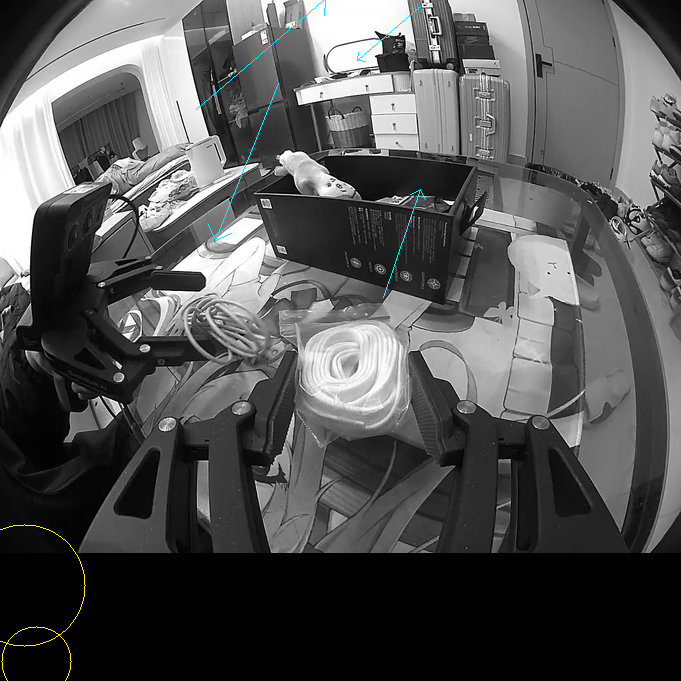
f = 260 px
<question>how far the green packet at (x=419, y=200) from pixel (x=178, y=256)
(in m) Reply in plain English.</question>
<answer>My estimate is 0.335 metres.</answer>
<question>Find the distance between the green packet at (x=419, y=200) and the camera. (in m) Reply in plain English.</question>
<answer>Depth: 0.231 metres.</answer>
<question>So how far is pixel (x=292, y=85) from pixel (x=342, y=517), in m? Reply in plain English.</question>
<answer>Roughly 2.571 metres.</answer>
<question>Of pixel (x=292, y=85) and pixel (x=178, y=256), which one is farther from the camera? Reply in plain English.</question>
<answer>I'd go with pixel (x=292, y=85).</answer>
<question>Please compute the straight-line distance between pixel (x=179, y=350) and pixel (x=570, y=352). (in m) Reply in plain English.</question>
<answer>0.269 metres or so.</answer>
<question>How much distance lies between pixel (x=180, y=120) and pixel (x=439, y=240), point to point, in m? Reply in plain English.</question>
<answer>The distance is about 3.828 metres.</answer>
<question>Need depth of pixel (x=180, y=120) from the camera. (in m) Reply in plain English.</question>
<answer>Its depth is about 2.254 metres.</answer>
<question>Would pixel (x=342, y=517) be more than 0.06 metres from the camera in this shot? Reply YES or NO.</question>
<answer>YES.</answer>
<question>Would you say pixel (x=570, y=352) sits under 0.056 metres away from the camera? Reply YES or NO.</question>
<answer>NO.</answer>
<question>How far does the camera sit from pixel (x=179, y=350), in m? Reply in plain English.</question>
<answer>Its depth is about 0.137 metres.</answer>
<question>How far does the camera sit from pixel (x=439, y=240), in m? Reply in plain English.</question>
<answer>The camera is 0.155 metres from pixel (x=439, y=240).</answer>
